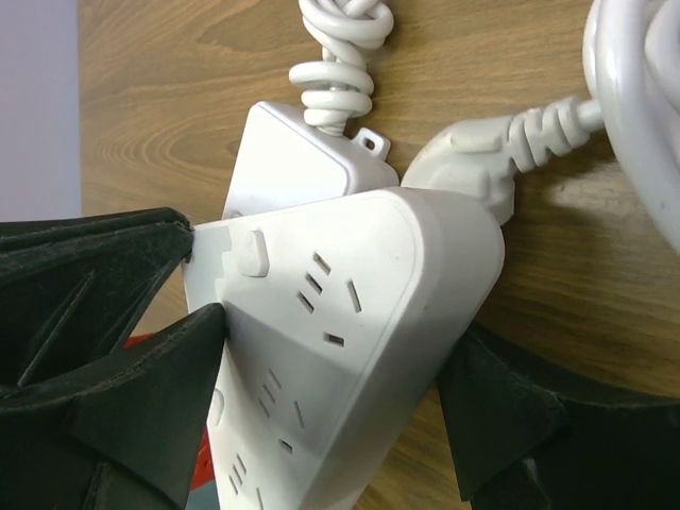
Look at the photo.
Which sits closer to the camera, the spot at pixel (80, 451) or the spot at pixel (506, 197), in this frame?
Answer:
the spot at pixel (80, 451)
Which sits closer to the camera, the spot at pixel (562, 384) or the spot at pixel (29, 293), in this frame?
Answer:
the spot at pixel (562, 384)
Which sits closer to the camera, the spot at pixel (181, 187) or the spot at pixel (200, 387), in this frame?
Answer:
the spot at pixel (200, 387)
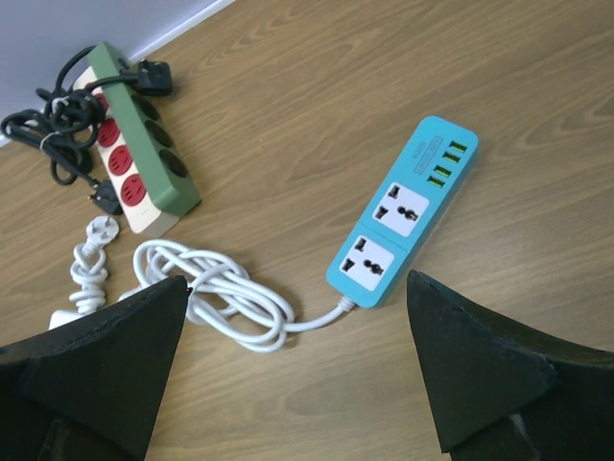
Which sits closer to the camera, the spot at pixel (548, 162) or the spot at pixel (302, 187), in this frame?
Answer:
the spot at pixel (548, 162)
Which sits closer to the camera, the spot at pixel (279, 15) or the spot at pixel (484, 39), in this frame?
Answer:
the spot at pixel (484, 39)
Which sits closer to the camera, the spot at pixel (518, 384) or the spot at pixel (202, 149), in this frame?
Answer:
the spot at pixel (518, 384)
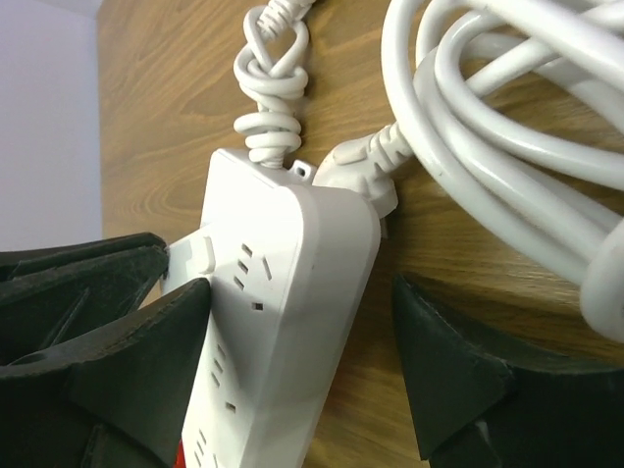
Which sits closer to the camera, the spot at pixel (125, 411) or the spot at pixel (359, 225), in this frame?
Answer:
the spot at pixel (125, 411)
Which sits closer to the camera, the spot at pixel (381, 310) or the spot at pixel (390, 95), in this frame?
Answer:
the spot at pixel (390, 95)
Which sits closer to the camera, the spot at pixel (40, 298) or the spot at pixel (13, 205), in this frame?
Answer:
the spot at pixel (40, 298)
